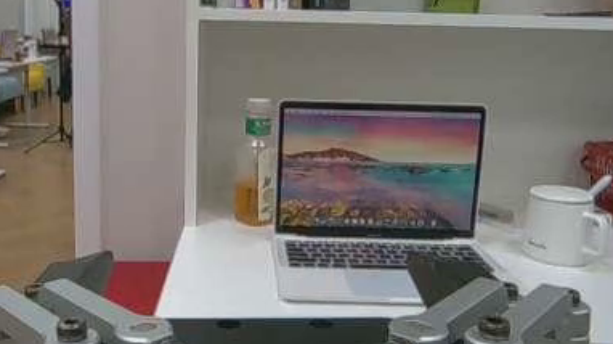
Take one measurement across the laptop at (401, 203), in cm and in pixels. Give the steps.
Physical span ≈ 28.2 cm
Endpoints: (276, 200), (475, 206)
Apparent span = √((475 − 276)² + (206 − 200)²) = 199 px
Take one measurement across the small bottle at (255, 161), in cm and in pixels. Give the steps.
Physical span ≈ 19.5 cm
Endpoints: (255, 98), (255, 225)
Apparent span = 225 − 98 = 127 px
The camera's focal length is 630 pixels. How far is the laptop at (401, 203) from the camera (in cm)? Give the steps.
Distance = focal length × physical span / apparent span = 630 × 28.2 / 199 = 89.3 cm
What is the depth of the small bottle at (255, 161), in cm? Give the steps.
Distance = focal length × physical span / apparent span = 630 × 19.5 / 127 = 96.7 cm
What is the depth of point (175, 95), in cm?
118.5
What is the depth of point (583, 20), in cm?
90.9
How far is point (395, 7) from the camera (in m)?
1.023
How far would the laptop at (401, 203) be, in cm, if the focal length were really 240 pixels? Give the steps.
Distance = focal length × physical span / apparent span = 240 × 28.2 / 199 = 34.0 cm
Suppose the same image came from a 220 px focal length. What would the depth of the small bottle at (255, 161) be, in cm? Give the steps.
Distance = focal length × physical span / apparent span = 220 × 19.5 / 127 = 33.8 cm
